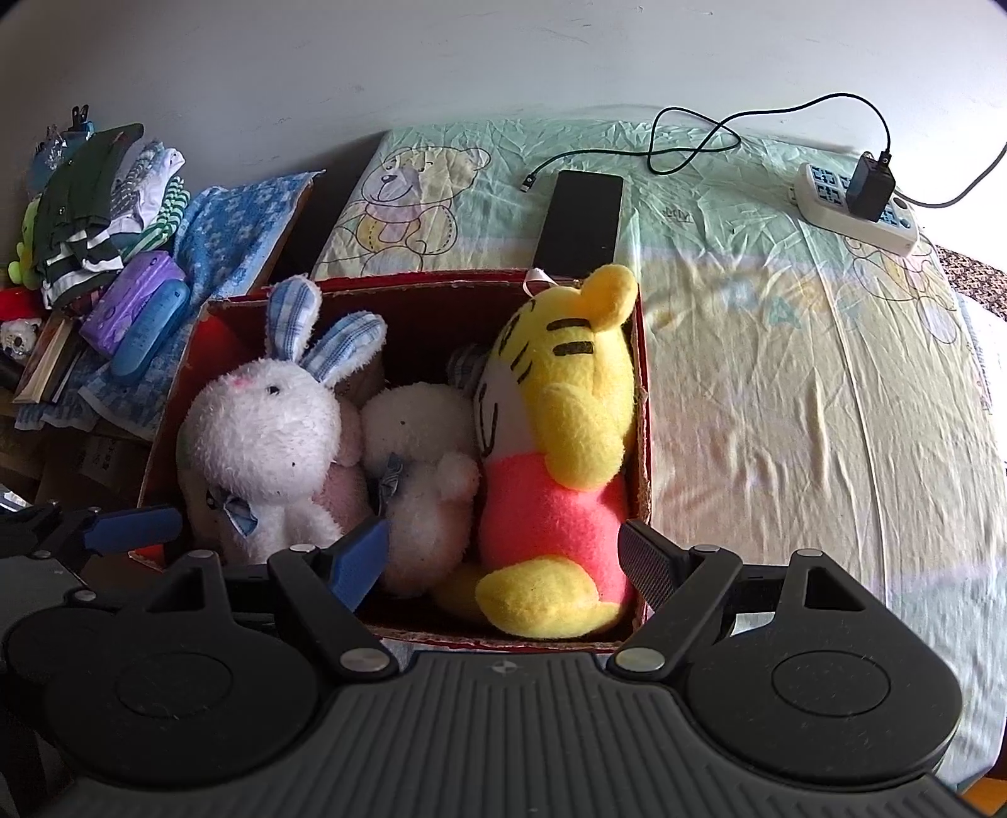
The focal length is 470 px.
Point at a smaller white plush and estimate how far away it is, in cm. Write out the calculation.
Position in the image: (422, 453)
Edges: (411, 384), (435, 584)
Size in pixels = √((435 - 411)² + (584 - 384)²) = 201 px
Actual size ≈ 10.4 cm
Depth = focal length · actual size / size in pixels = 470 · 10.4 / 201 = 24.3 cm
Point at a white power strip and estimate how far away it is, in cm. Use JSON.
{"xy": [846, 219], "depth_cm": 39.6}
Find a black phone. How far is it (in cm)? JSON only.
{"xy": [579, 218], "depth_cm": 43.8}
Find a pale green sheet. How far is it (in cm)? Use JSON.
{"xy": [787, 378], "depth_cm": 35.1}
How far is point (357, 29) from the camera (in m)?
0.43
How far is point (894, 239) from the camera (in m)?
0.38
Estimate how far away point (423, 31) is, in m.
0.44
